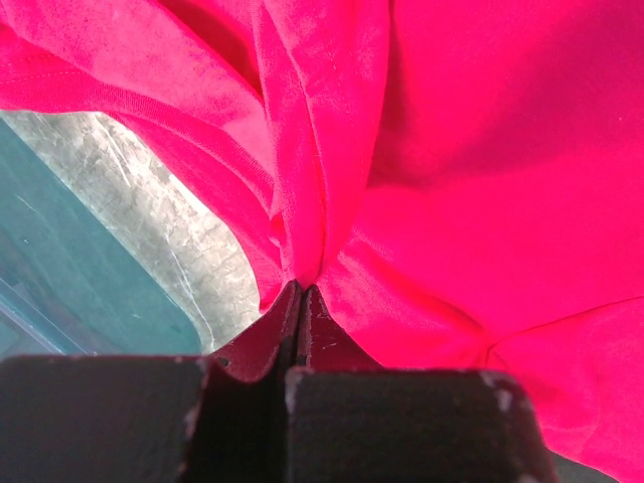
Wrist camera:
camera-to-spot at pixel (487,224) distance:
17.0 cm.
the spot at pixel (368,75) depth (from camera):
13.5 cm.
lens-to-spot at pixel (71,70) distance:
15.7 cm.
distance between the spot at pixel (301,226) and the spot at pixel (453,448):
11.8 cm.
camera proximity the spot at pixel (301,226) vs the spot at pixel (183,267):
The spot at pixel (301,226).
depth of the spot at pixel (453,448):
2.9 cm.
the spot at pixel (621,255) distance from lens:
15.6 cm.
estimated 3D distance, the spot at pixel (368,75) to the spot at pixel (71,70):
12.0 cm.
